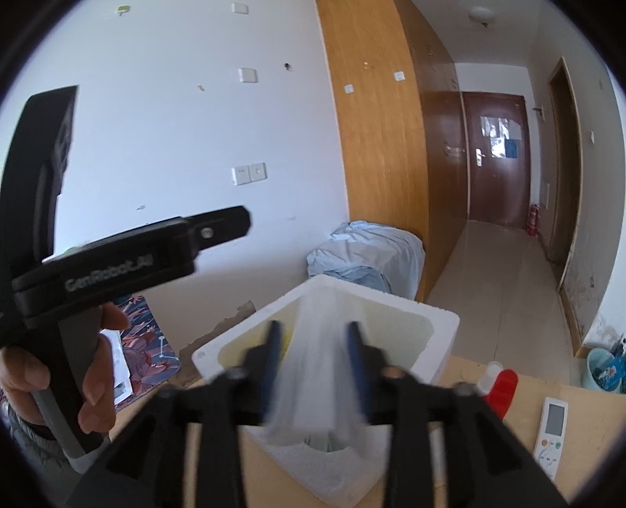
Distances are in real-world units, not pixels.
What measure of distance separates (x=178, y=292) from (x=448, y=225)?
6.854 ft

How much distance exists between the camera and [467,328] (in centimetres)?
126.6

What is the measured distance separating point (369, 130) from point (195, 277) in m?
1.303

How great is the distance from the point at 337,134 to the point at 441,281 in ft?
4.616

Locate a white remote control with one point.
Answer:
(552,430)

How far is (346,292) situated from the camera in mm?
253

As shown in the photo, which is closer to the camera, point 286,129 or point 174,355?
point 174,355

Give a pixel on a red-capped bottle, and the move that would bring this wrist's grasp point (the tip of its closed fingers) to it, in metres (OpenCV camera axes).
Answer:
(503, 387), offset (0.091, 0.023, -0.052)

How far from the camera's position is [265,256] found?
1.221 metres

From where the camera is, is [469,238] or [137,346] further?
[469,238]

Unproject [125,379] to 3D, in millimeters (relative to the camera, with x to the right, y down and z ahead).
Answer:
(-381, 229, 330)

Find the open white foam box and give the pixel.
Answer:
(442, 324)

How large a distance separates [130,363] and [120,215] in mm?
579

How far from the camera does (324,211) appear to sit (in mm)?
1489

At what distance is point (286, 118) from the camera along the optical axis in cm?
111.0

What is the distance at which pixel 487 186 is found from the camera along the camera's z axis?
8.998 ft

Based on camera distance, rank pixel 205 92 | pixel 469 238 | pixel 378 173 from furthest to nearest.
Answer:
pixel 469 238, pixel 378 173, pixel 205 92

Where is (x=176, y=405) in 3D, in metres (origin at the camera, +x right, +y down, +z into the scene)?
(-0.044, 0.045, 0.059)

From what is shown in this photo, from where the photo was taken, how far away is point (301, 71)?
108.3cm

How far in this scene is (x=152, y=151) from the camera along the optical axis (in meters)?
0.685
